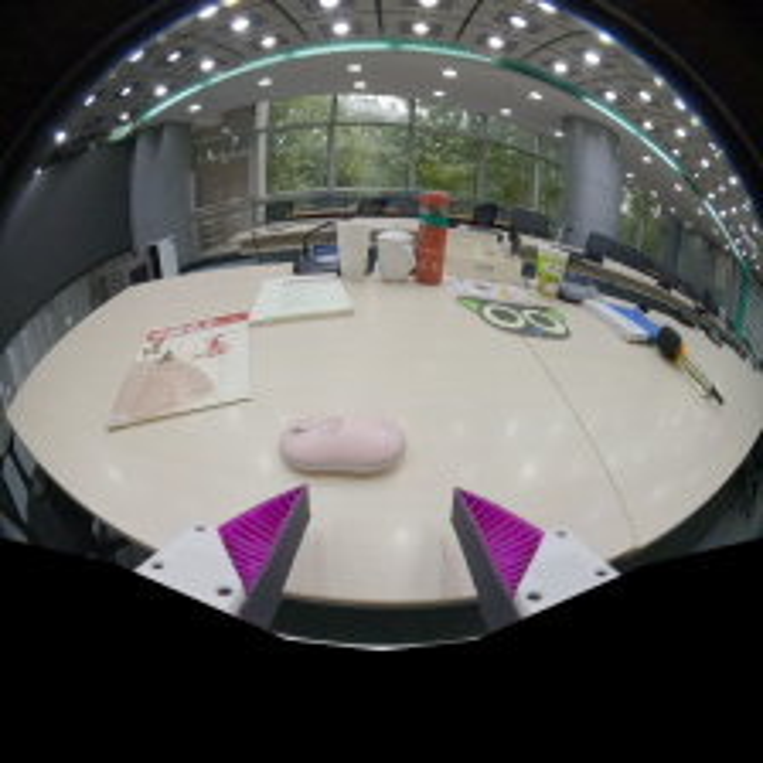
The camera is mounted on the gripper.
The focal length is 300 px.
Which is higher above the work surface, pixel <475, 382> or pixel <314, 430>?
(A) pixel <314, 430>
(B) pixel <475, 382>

A

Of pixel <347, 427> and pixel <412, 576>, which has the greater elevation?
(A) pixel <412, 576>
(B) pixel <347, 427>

B

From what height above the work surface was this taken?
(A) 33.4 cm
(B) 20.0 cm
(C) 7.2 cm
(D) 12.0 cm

B

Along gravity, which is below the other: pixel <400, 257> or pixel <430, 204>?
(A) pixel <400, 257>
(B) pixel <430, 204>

A

